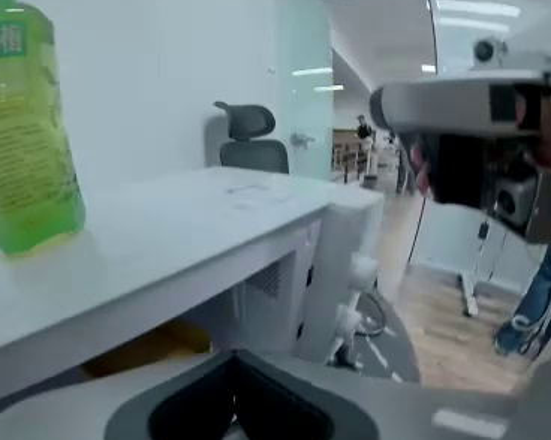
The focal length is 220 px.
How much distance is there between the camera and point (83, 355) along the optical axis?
0.215ft

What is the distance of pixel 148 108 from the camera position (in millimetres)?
667

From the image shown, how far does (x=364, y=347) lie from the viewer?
13.31 inches

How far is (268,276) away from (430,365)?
137.7 centimetres

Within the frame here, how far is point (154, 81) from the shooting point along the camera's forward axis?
663mm

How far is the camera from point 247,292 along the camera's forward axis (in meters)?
0.241

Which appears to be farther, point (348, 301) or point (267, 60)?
point (267, 60)

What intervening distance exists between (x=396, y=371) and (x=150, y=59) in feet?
3.464

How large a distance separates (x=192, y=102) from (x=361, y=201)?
2.812 feet

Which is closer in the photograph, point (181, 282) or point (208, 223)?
point (181, 282)

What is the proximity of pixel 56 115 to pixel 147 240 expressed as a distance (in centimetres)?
11.1

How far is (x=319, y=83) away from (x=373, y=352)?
6.295ft

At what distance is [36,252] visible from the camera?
9.7cm

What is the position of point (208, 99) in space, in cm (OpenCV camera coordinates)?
(-26.8, -52.1, 88.7)

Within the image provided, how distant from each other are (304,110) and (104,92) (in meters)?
1.338

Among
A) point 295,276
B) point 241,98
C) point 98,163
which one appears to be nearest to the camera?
point 295,276

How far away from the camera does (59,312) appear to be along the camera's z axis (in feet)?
0.202

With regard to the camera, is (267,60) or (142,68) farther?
(267,60)

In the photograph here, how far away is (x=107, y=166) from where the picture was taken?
576 mm

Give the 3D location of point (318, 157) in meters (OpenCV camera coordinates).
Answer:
(0.356, -0.515, 1.871)

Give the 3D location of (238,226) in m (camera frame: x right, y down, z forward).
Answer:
(-0.024, 0.004, 0.146)

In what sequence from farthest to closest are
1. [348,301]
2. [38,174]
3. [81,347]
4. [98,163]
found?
1. [98,163]
2. [348,301]
3. [38,174]
4. [81,347]

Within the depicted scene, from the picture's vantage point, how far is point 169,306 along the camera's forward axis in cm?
9.8
